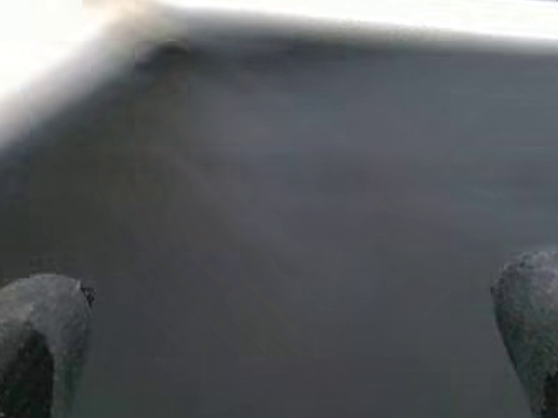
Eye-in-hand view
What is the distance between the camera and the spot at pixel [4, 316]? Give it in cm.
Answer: 7.8
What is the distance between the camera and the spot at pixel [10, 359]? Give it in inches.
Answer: 2.9
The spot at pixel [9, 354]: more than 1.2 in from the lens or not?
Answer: Yep
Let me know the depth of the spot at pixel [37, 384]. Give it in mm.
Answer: 77
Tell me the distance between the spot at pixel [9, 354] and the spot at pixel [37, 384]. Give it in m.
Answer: 0.006
